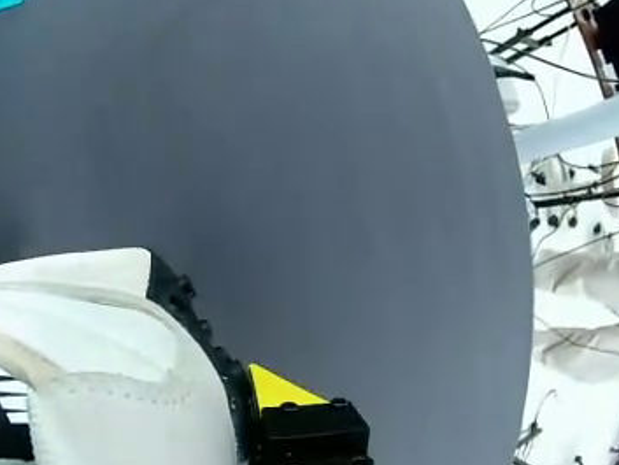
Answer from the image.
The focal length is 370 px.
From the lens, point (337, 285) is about 40.9 cm away.
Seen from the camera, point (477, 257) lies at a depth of 48.2 cm.
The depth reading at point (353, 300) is 41.5 cm.
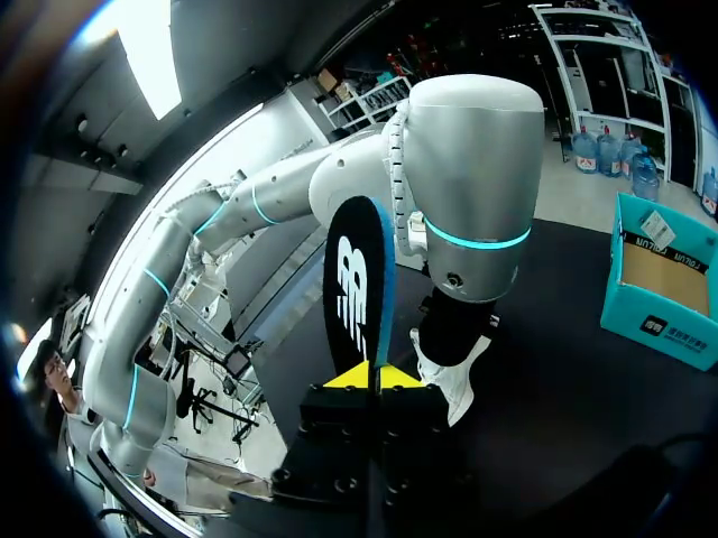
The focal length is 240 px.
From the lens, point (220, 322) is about 203.9 cm away.
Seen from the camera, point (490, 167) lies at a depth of 11.6 cm.
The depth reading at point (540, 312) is 43.5 cm.
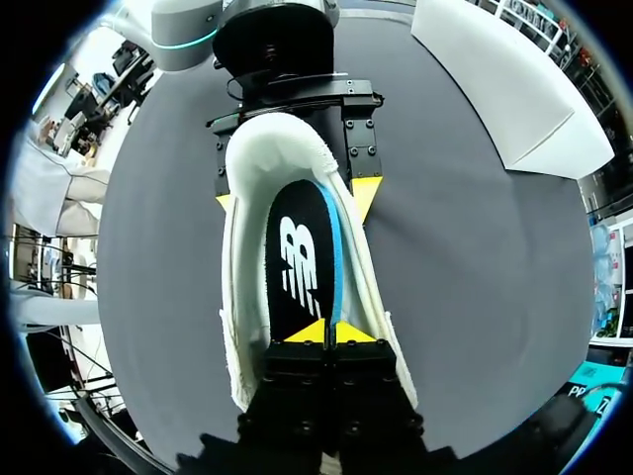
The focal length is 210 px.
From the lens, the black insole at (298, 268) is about 11.2 cm away.
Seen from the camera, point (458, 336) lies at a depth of 15.6 cm.
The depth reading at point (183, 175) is 20.1 cm.
